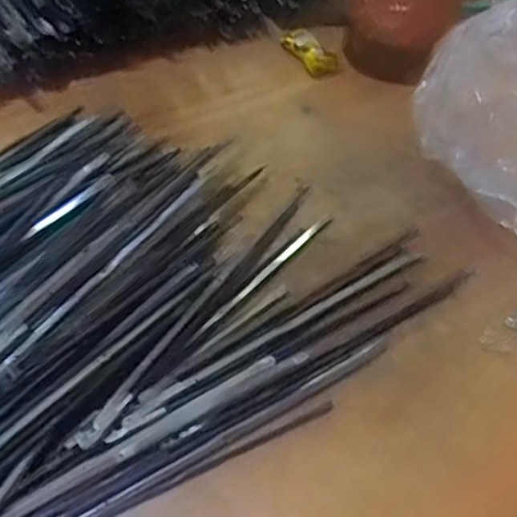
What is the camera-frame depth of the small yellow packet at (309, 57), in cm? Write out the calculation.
Opposite edges: (288, 31), (332, 74)
True span across the line of sight ≈ 4.5 cm
Span in the image = √((332 − 288)² + (74 − 31)²) = 62 px
Focal length ≈ 630 px
Depth = focal length × true span ÷ span in the image = 630 × 4.5 ÷ 62 = 45.7 cm
